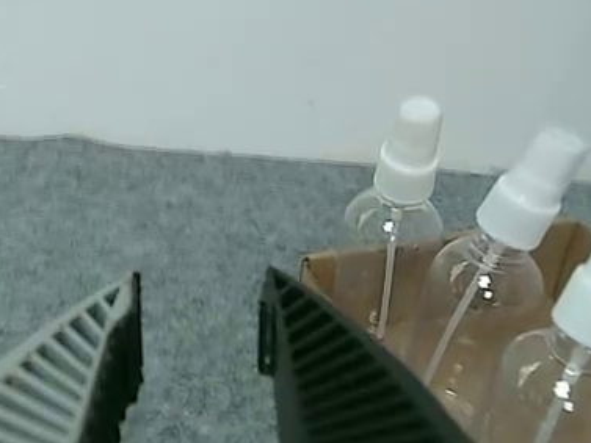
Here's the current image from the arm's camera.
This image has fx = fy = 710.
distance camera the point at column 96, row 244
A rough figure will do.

491mm

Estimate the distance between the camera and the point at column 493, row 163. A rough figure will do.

659mm

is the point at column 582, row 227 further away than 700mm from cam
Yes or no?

no

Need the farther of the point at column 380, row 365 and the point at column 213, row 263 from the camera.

the point at column 213, row 263

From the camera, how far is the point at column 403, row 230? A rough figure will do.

340mm

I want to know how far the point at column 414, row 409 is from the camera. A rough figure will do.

95mm

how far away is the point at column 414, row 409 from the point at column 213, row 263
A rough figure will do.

405mm

